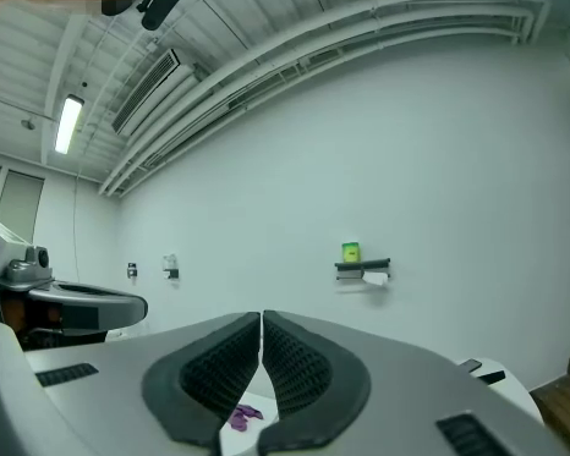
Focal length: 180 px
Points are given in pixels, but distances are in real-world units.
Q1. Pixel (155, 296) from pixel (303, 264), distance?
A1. approx 1.96 m

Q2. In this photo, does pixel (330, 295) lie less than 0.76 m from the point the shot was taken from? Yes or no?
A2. No.

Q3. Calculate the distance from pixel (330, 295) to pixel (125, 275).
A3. Roughly 3.31 m in a straight line.

